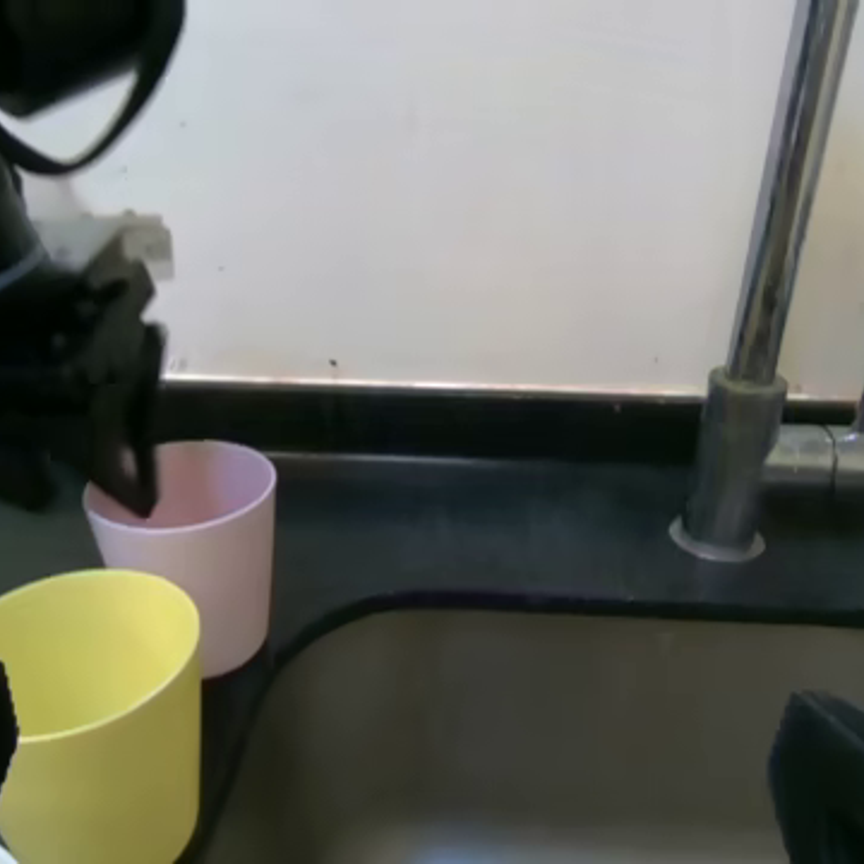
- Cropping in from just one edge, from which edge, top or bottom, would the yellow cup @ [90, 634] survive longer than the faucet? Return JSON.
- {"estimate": "top"}
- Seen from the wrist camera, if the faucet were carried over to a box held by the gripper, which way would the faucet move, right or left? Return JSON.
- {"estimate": "left"}
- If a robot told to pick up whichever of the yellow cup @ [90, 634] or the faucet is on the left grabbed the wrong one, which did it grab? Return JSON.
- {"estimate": "the faucet"}
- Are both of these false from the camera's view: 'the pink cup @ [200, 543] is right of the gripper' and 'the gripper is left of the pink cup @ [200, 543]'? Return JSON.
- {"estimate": "yes"}
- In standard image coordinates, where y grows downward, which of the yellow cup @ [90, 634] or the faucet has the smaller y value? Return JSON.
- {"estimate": "the faucet"}
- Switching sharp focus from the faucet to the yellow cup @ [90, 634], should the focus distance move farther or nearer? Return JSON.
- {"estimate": "nearer"}
